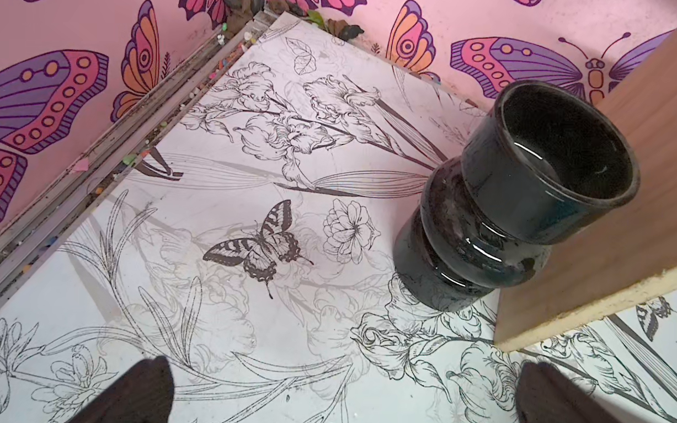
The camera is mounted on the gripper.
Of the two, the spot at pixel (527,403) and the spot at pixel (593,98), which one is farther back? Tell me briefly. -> It's the spot at pixel (593,98).
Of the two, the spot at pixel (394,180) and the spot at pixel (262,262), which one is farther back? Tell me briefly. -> It's the spot at pixel (394,180).
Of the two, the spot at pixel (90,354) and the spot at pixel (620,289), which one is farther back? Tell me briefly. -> It's the spot at pixel (90,354).
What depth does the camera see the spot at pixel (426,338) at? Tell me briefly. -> I'd estimate 32.9 centimeters.
